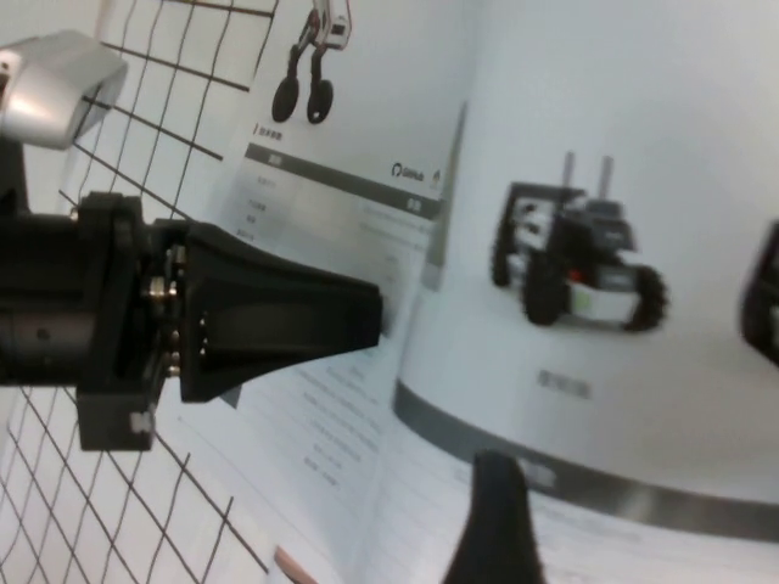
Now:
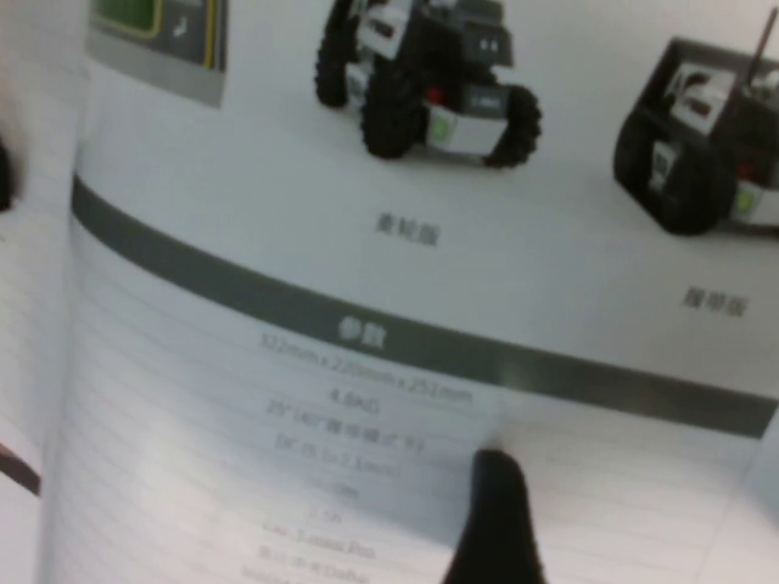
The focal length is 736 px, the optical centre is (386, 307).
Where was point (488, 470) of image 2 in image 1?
on the gripper
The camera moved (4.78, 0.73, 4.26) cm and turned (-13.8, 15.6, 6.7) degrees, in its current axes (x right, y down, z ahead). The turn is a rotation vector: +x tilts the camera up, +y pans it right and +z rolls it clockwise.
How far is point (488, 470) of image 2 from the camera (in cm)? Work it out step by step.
In image 1: it moves with the camera, so can't triangulate
Estimated depth ~ 10.6 cm
